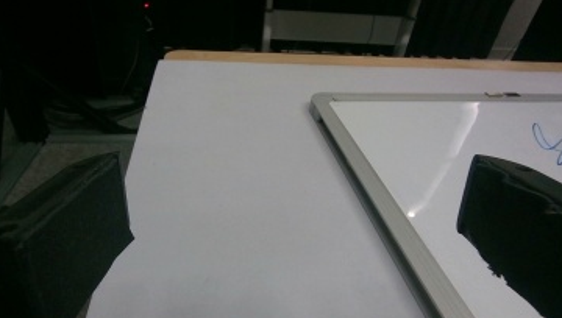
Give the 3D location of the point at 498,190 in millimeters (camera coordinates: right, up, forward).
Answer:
(50, -7, 80)

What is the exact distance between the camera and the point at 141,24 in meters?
1.249

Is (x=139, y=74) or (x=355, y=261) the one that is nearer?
(x=355, y=261)

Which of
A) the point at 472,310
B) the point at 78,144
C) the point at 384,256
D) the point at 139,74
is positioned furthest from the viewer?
the point at 139,74

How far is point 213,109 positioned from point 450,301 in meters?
0.251

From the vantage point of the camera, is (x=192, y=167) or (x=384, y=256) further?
(x=192, y=167)

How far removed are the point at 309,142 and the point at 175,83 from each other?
0.177 m

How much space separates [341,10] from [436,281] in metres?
1.817

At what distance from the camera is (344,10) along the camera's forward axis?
5.840ft

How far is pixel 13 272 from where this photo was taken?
0.053 metres

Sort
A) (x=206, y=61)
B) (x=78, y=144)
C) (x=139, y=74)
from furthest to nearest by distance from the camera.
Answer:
(x=139, y=74)
(x=78, y=144)
(x=206, y=61)

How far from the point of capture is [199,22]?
1.776 meters

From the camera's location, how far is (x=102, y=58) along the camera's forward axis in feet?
4.046

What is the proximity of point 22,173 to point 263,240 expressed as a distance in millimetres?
1220

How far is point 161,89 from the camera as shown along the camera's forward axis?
36.0 centimetres

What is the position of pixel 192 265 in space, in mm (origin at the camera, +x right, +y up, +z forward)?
(-49, -60, 187)

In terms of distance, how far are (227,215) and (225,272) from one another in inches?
1.69

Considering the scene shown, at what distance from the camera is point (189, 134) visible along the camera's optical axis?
0.966ft

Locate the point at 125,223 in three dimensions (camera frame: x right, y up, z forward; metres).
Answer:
(-0.039, -0.016, 0.082)

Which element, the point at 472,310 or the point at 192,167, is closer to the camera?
the point at 472,310

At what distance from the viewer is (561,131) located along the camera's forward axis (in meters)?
0.354

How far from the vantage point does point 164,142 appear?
281mm

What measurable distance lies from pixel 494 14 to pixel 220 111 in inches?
100.56
